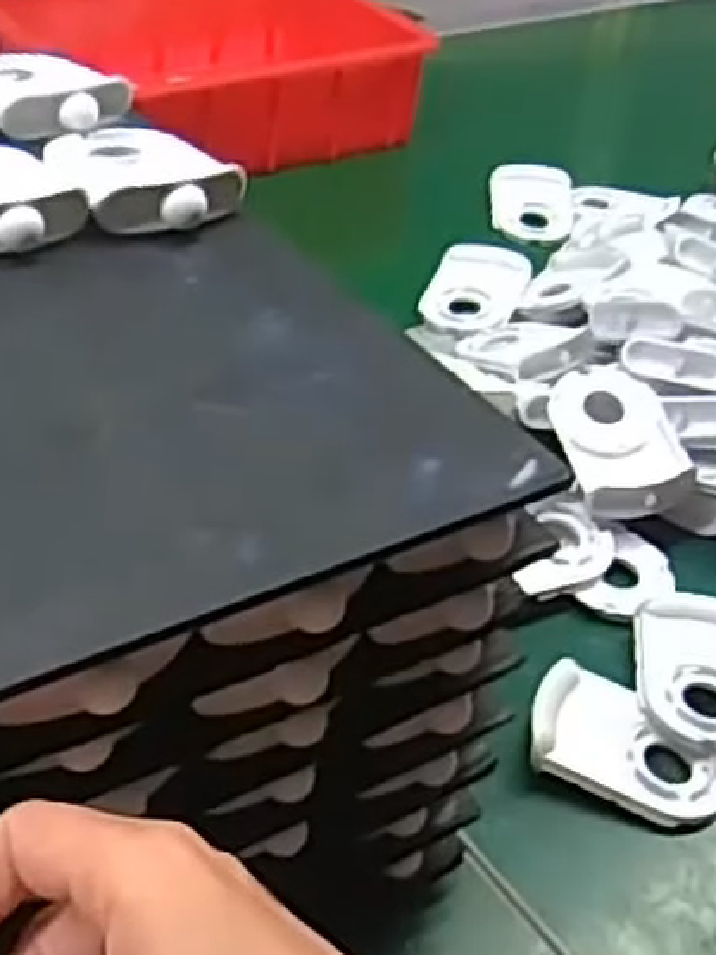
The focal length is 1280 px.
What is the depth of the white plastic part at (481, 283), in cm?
82.3
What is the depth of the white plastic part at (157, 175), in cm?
48.7
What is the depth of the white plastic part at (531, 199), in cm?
94.6
